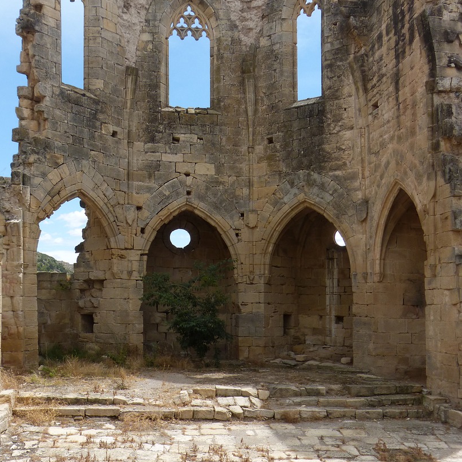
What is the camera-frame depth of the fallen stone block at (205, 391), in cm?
939.1
